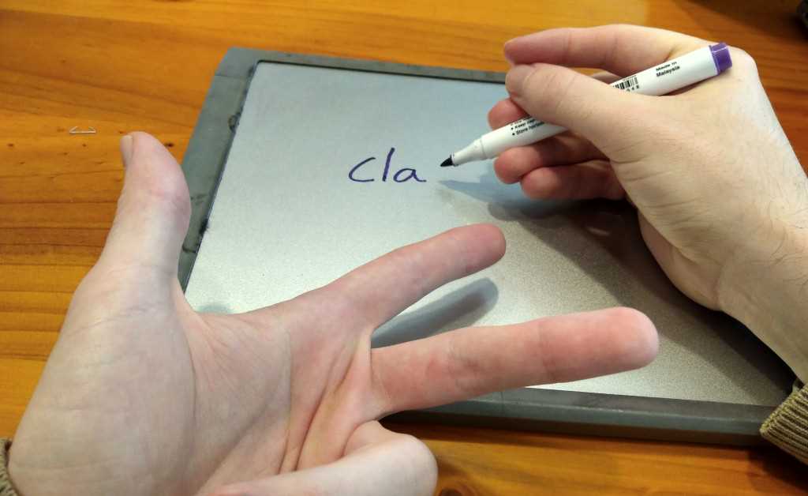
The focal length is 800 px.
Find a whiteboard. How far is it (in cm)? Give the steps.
Pixel: (379, 212)
Endpoints: (234, 144), (787, 373)
Apparent span = sqrt((787 - 234)^2 + (373 - 144)^2) = 599 px
True span ≈ 24.9 cm
Distance = focal length * true span / apparent span = 800 * 24.9 / 599 = 33.3 cm
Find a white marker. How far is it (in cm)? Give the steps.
Pixel: (637, 81)
Endpoints: (440, 164), (729, 53)
Apparent span = sqrt((729 - 440)^2 + (164 - 53)^2) = 310 px
True span ≈ 12.0 cm
Distance = focal length * true span / apparent span = 800 * 12.0 / 310 = 31.0 cm
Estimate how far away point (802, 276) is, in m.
0.286
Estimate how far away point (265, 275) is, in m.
0.313
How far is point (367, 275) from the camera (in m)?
0.293
